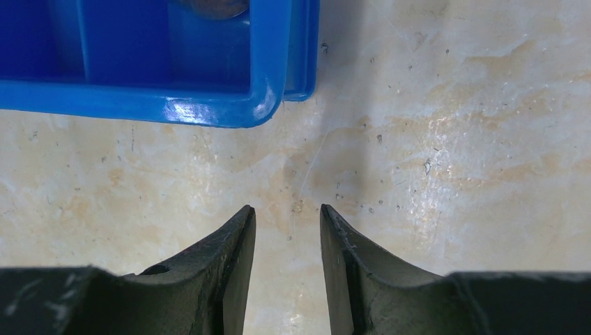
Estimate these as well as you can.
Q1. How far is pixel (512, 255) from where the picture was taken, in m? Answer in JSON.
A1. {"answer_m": 0.165}

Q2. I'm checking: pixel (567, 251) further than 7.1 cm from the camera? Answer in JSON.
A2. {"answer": true}

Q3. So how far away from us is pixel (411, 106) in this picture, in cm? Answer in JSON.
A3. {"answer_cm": 15.7}

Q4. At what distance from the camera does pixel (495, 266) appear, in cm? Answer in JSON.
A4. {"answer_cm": 16.9}

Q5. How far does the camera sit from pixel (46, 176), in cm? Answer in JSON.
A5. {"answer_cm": 23.1}

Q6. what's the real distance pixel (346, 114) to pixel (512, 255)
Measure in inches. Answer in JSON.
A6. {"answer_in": 4.7}

